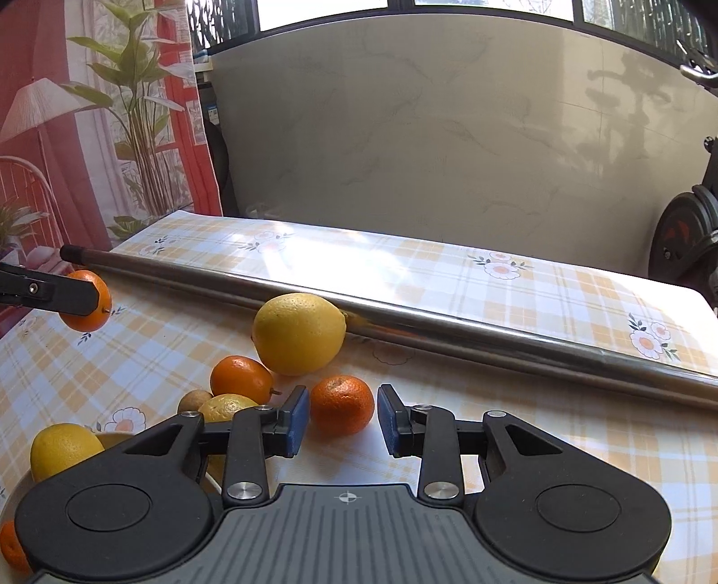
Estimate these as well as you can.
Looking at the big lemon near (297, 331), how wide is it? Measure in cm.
6
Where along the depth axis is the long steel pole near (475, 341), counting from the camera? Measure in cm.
21
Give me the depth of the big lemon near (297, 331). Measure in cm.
20
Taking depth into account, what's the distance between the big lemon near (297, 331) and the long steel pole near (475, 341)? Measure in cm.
12
